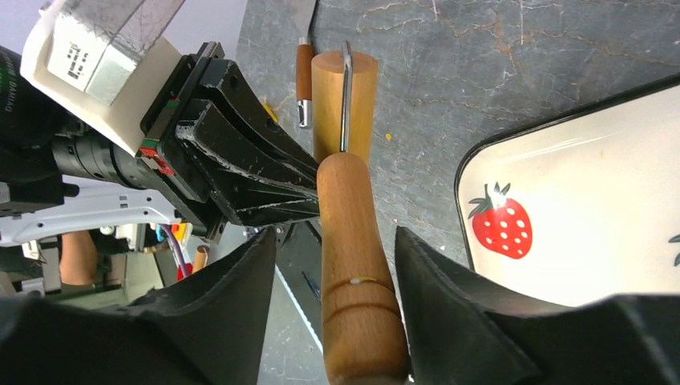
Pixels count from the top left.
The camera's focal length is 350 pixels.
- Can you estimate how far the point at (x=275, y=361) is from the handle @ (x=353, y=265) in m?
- Around 0.563 meters
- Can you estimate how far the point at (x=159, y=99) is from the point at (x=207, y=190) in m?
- Around 0.051 meters
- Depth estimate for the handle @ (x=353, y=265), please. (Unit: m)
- Around 0.127 meters
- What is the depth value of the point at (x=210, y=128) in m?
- Around 0.160 meters
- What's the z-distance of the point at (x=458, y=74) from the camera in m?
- Around 0.314 meters
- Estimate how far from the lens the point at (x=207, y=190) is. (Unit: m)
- Around 0.188 meters
